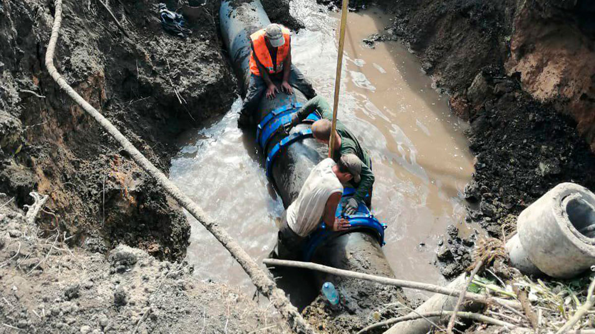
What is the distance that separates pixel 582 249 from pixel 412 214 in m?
3.13

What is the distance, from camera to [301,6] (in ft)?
26.1

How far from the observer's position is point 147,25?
5.72m

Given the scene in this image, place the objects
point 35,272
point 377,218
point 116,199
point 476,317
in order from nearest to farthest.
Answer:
point 476,317, point 35,272, point 116,199, point 377,218

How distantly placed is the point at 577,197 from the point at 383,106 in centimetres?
441

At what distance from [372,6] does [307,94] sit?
143 inches

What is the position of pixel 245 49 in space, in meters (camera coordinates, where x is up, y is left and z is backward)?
(1.78, 0.79, -5.91)

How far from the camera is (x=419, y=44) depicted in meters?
7.07

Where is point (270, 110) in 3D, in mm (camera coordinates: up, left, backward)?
(735, 345, -5086)

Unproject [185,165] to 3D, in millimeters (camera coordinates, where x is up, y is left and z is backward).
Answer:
(20, 1501, -5250)

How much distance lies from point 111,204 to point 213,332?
6.47ft

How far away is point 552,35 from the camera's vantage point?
514 cm

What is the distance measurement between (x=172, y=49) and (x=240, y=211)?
8.97 ft

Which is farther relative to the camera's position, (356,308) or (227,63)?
(227,63)

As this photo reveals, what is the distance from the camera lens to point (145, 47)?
215 inches

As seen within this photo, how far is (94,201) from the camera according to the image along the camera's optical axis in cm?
364

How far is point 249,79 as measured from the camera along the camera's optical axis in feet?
18.6

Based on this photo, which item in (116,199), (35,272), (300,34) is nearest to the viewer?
(35,272)

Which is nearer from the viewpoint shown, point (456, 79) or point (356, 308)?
point (356, 308)

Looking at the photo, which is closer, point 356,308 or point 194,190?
point 356,308

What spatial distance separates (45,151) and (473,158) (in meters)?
5.12

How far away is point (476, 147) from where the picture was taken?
555 centimetres

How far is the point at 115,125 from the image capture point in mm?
4418
